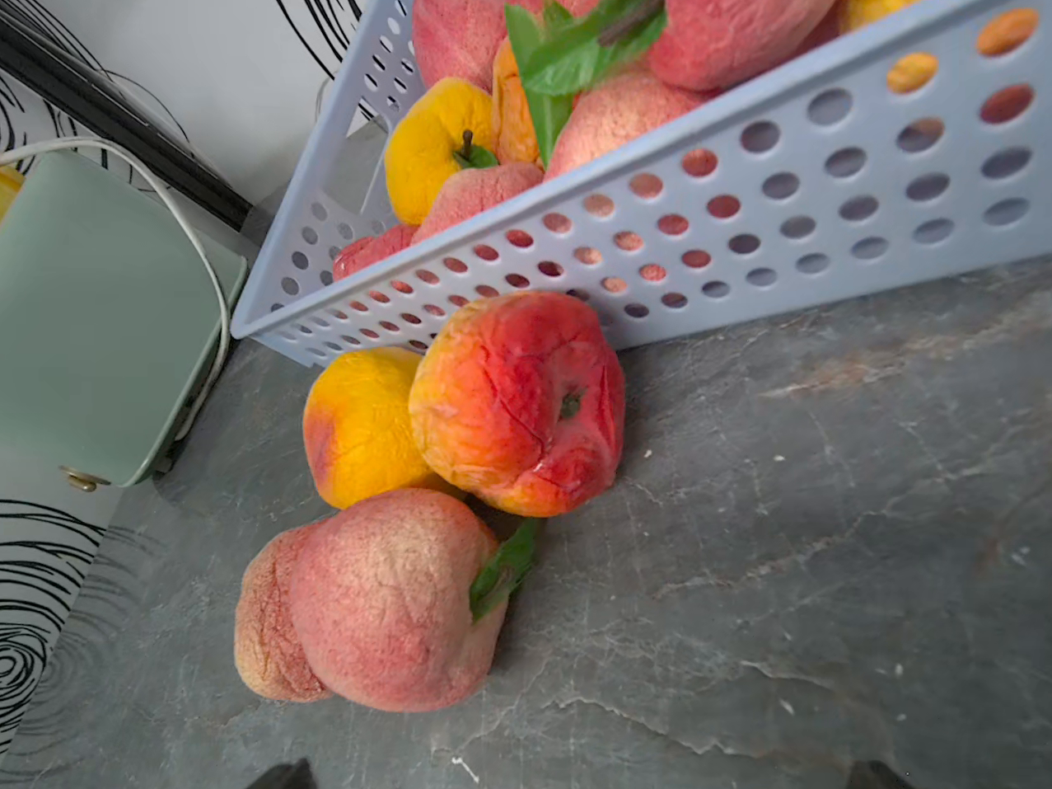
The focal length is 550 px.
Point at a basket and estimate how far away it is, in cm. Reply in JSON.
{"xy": [824, 189], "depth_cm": 13.3}
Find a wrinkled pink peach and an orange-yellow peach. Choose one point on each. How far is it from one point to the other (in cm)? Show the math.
Wrinkled pink peach: pixel (390, 563), depth: about 15.8 cm
Orange-yellow peach: pixel (516, 395), depth: about 15.9 cm
Offset across the image: about 5.8 cm
Depth offset = 15.9 - 15.8 = 0.1 cm
Distance = sqrt(offset across the image^2 + depth offset^2) = sqrt(5.8^2 + 0.1^2) = 5.8 cm
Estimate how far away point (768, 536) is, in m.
0.163
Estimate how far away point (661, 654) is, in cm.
17.0
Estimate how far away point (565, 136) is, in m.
0.169
